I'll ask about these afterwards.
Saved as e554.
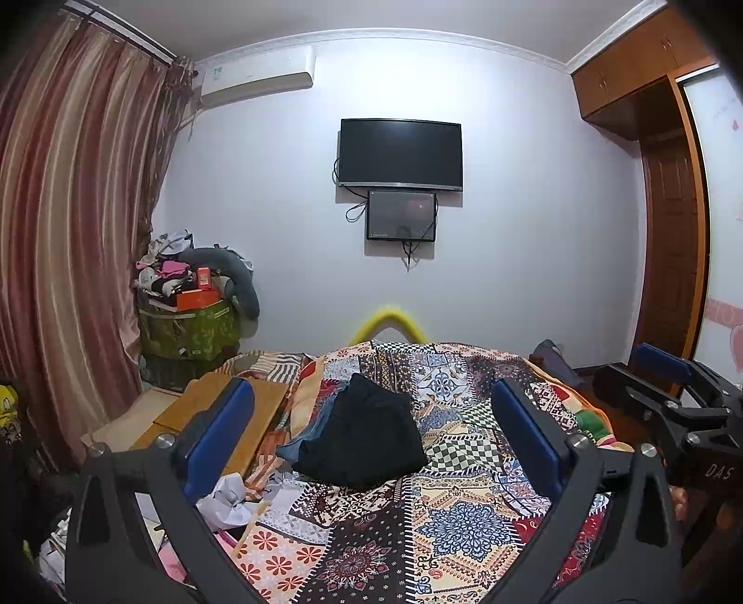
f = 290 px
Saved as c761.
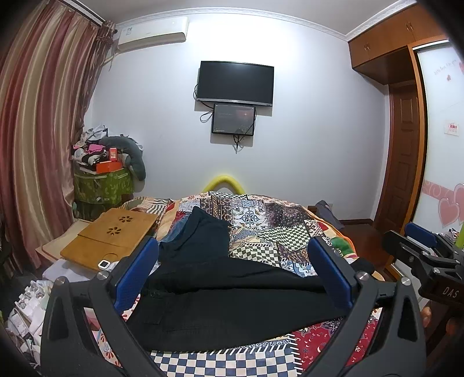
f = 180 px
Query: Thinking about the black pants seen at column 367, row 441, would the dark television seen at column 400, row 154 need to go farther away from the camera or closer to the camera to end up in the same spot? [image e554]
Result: closer
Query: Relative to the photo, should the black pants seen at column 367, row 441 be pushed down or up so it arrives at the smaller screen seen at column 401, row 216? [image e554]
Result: up
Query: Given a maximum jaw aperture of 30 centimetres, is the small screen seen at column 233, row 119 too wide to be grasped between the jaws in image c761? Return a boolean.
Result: true
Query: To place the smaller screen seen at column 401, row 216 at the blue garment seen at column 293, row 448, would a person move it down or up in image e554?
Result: down
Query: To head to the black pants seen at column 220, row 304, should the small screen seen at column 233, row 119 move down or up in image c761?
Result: down
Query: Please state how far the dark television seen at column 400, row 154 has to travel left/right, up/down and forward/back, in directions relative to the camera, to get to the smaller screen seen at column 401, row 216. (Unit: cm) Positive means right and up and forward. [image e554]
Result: (0.4, -37.0, 6.7)
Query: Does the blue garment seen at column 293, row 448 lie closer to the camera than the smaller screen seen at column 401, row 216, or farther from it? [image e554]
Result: closer
